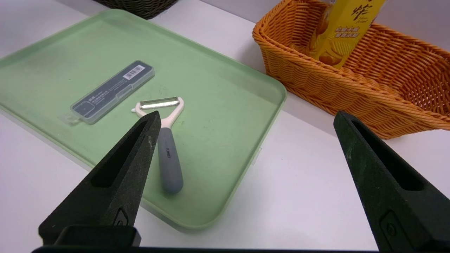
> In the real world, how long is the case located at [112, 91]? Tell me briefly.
Maybe 4.9 in.
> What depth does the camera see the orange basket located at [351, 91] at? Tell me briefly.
Somewhere near 11.5 in.
